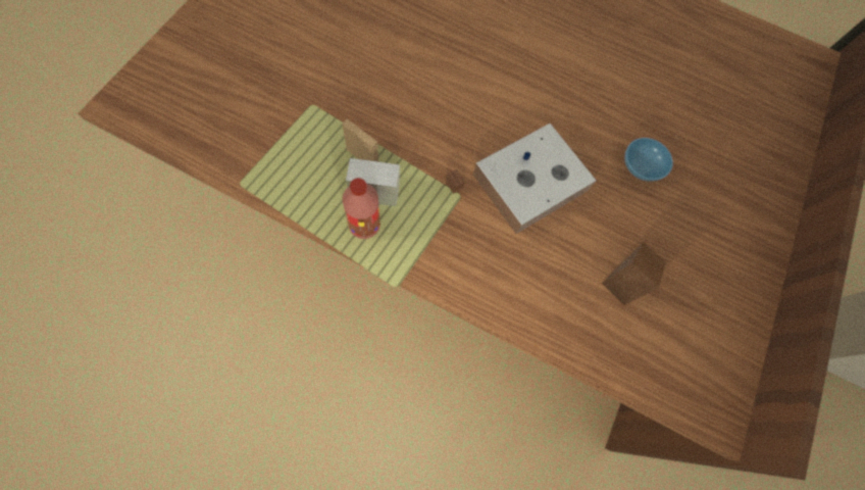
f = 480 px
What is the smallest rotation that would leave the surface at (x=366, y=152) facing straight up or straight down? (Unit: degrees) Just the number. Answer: 90
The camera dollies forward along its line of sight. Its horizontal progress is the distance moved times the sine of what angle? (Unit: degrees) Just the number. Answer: 21
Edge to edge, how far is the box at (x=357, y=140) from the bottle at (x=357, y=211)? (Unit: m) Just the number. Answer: 0.094
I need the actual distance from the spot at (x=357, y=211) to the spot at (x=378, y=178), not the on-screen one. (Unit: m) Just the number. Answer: 0.106
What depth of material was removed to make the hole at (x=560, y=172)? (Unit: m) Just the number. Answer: 0.036
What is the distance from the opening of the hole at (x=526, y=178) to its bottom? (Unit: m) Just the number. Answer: 0.038
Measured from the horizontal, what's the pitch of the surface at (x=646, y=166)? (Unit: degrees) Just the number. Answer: 2
